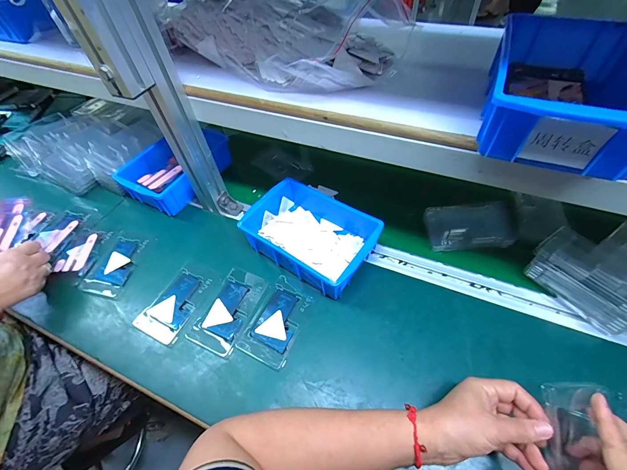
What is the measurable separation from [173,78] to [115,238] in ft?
1.023

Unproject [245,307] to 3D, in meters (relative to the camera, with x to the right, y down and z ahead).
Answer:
(-0.104, 0.110, 0.464)

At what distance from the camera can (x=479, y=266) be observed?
48.7 cm

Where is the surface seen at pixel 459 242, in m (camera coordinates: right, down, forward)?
(0.243, 0.012, 0.509)

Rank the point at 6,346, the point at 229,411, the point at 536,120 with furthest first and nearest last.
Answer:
the point at 6,346 > the point at 229,411 > the point at 536,120

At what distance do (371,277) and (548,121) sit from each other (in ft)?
0.994

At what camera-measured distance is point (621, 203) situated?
29.8 cm

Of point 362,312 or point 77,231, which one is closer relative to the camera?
point 362,312

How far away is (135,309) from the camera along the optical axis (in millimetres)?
478

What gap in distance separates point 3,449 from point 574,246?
3.092 ft

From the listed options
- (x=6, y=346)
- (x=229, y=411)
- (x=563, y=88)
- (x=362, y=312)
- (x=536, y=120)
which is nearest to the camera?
(x=536, y=120)

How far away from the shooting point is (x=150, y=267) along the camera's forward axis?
521mm

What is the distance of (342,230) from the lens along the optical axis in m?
0.536

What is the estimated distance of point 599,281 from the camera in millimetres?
403

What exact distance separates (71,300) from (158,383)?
0.742ft

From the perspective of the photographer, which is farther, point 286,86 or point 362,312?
point 362,312

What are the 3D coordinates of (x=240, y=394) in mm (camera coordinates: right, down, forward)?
(-96, 208, 399)

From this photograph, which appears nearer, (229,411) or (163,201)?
(229,411)

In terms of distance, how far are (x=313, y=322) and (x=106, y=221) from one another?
46.0 cm

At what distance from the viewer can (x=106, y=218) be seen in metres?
0.602

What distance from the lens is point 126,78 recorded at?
1.179 ft

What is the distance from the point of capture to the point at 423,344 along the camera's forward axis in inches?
16.40

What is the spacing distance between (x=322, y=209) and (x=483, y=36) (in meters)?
0.356
